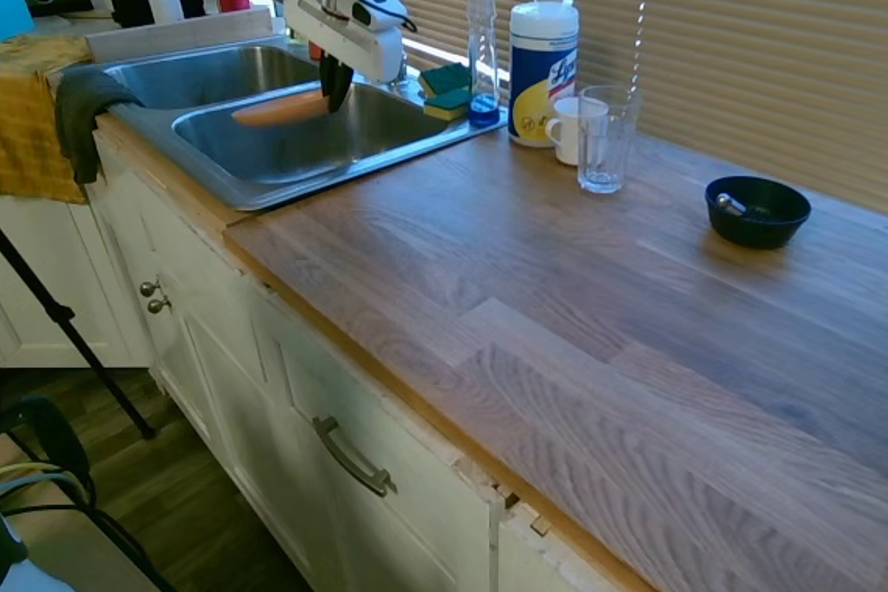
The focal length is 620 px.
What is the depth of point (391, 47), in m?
0.839
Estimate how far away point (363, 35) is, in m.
0.841
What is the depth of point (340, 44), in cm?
87.3
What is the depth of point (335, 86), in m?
0.927
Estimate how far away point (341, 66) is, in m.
0.901
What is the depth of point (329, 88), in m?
0.936
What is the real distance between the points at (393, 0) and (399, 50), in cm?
6.5
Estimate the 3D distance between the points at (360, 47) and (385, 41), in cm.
4.8
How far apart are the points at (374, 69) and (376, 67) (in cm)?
0.4
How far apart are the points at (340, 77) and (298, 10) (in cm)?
10.9
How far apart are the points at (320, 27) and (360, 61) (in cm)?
8.3
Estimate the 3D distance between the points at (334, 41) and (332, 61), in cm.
3.7
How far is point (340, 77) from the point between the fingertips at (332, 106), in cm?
6.9
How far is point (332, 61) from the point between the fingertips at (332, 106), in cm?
8.2
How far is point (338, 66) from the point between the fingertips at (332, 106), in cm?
8.2
